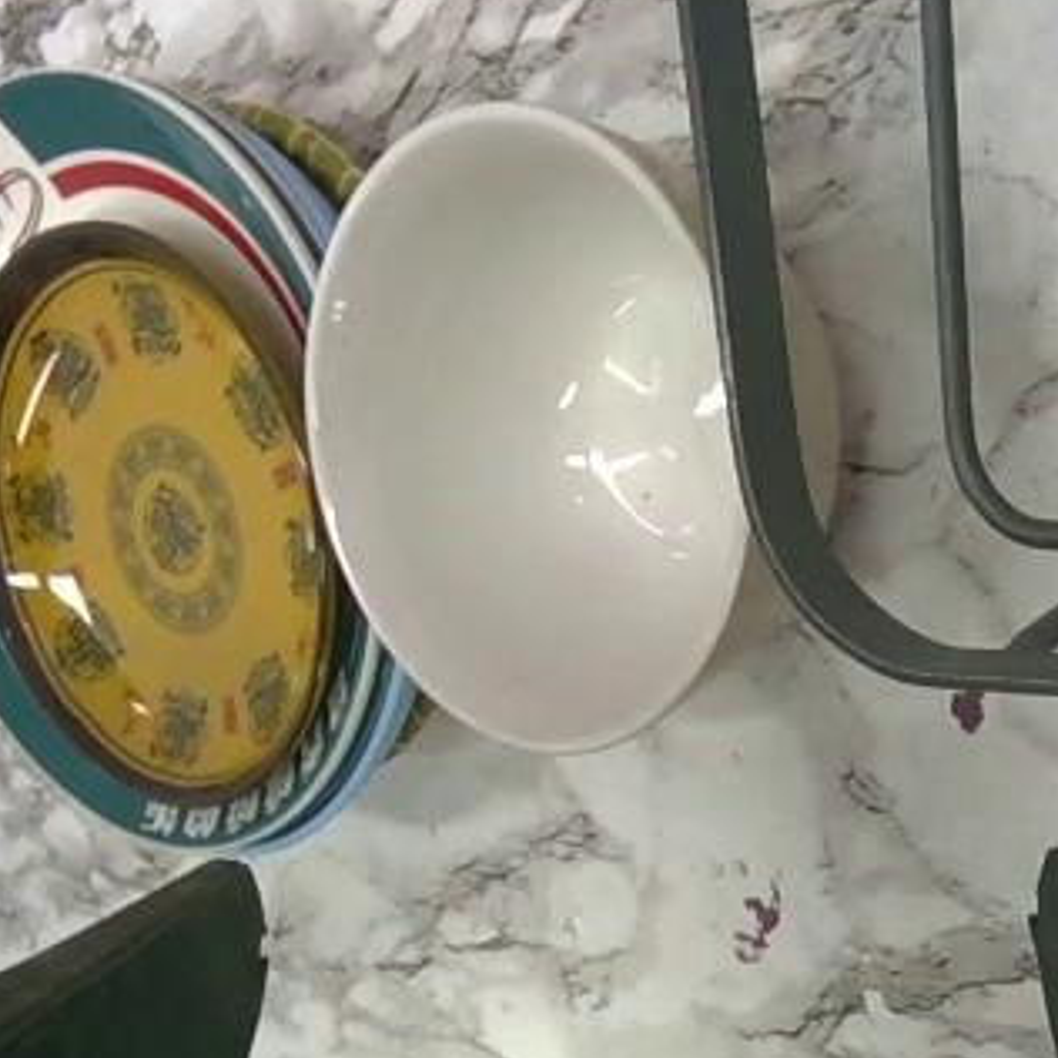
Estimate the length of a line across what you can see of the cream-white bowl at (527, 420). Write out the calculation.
True size ≈ 11.3 cm
Edges: (460, 112), (586, 749)
Apparent size = √((586 − 460)² + (749 − 112)²) = 649 px
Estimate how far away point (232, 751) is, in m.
0.35
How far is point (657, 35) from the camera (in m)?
0.27
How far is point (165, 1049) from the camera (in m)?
0.12
